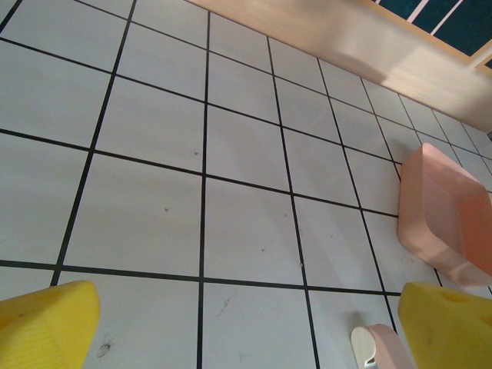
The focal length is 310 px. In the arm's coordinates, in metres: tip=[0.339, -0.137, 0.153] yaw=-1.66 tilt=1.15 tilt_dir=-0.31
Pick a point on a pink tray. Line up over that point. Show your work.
Pink tray: at (444, 219)
Spot straight below the gripper: (149, 353)
Offset right in the image ~ 0.382 m
Offset up in the image ~ 0.193 m
Image right, in the arm's axes = (cos(yaw), sin(yaw)) = (cos(-1.66), sin(-1.66)) = (-0.089, -0.996)
Image up, in the arm's axes = (-sin(yaw), cos(yaw)) = (0.996, -0.089)
Move = offset right * image right + offset up * image up = 0.382 * (-0.089, -0.996) + 0.193 * (0.996, -0.089) = (0.158, -0.398) m
New position = tip + move = (0.339, -0.137) + (0.158, -0.398) = (0.497, -0.535) m
Length of the move = sqrt(0.158**2 + (-0.398)**2) = 0.428 m
Lined up before the move (within 0.02 m)? 0.428 >= 0.02, so no
